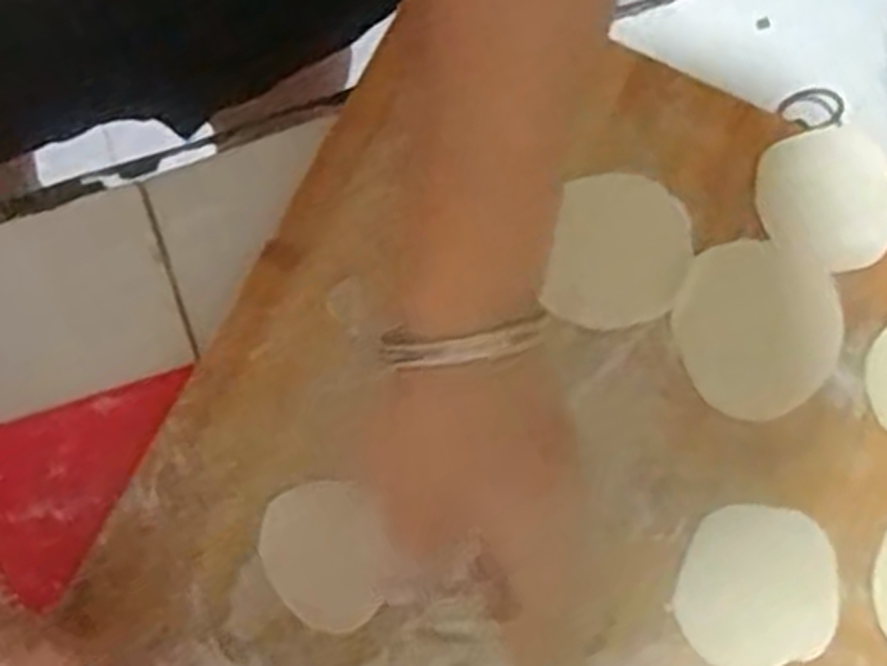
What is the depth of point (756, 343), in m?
0.480
